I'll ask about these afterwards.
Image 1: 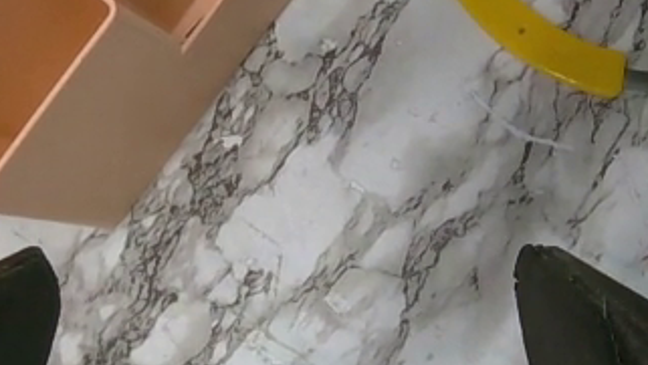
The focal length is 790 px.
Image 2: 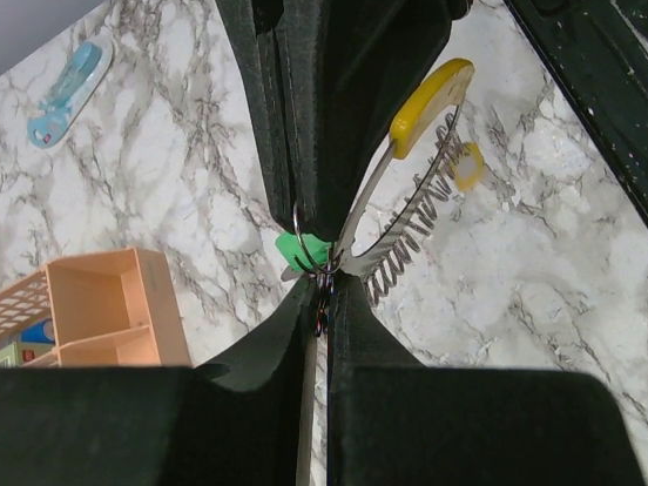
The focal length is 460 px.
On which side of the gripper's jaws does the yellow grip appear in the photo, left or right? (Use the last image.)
right
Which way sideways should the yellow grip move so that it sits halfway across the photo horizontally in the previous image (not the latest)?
left
